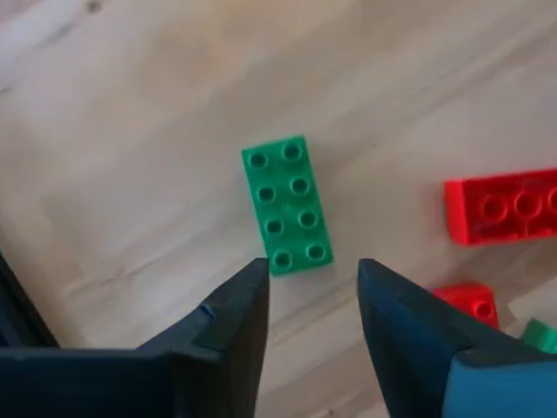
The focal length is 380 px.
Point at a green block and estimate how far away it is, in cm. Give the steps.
Location: (284, 195)
Edge pixels: (271, 142), (303, 269)
Apparent size = √((303 − 271)² + (269 − 142)²) = 131 px
Actual size ≈ 6.2 cm
Depth = focal length × actual size / apparent size = 380 × 6.2 / 131 = 18.0 cm
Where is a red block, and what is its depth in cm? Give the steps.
Location: (506, 208)
Edge pixels: (519, 173), (526, 238)
Apparent size = √((526 − 519)² + (238 − 173)²) = 65 px
Actual size ≈ 3.1 cm
Depth = focal length × actual size / apparent size = 380 × 3.1 / 65 = 18.1 cm
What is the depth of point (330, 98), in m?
0.194
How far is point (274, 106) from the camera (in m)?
0.195
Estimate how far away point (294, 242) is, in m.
0.178
